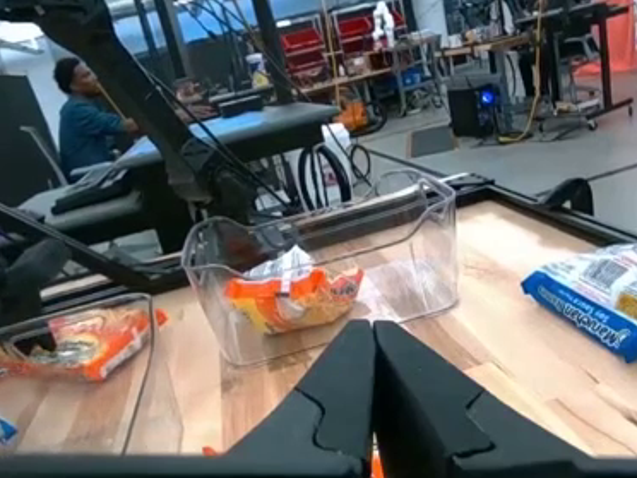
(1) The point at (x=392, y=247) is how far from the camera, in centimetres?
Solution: Roughly 50 centimetres.
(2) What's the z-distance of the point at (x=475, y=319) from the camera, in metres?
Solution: Roughly 0.50 metres.
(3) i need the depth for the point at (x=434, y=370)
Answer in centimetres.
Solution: Roughly 8 centimetres.
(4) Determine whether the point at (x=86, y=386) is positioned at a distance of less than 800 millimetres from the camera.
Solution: Yes.
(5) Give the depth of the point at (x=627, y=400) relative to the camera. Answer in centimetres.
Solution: Roughly 35 centimetres.
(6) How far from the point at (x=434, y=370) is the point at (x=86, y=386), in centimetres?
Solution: Roughly 54 centimetres.
